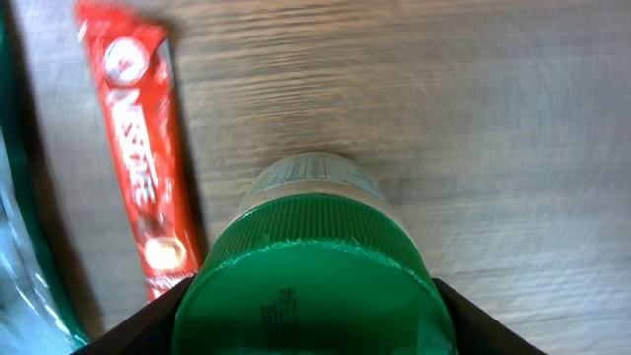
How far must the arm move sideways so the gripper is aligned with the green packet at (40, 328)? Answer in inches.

5.2in to the left, approximately.

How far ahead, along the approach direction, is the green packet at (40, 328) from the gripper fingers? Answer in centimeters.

3.7cm forward.

